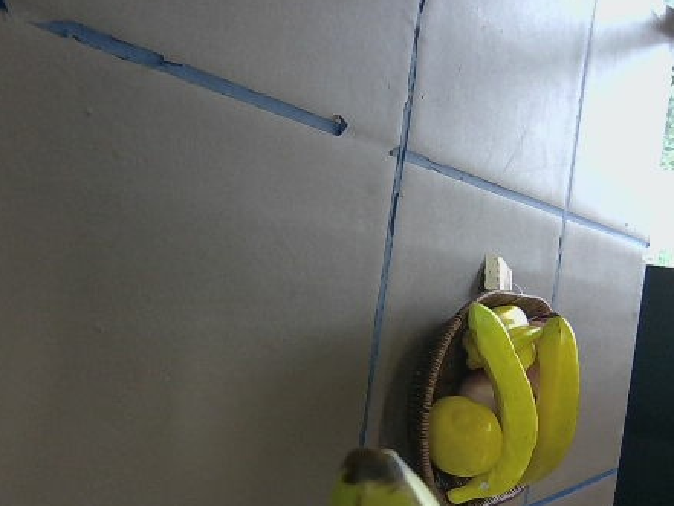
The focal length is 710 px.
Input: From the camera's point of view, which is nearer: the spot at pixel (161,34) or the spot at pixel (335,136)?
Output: The spot at pixel (161,34).
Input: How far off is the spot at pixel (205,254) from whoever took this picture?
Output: 47.1 centimetres.
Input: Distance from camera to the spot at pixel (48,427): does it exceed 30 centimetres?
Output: Yes.
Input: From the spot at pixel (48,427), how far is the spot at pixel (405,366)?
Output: 36.9 centimetres.
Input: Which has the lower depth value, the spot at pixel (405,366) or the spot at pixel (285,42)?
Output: The spot at pixel (285,42).
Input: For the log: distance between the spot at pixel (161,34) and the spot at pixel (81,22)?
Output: 5.4 centimetres.
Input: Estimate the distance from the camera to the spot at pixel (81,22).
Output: 38.7 centimetres.
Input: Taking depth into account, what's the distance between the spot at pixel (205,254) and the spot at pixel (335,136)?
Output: 15.9 centimetres.
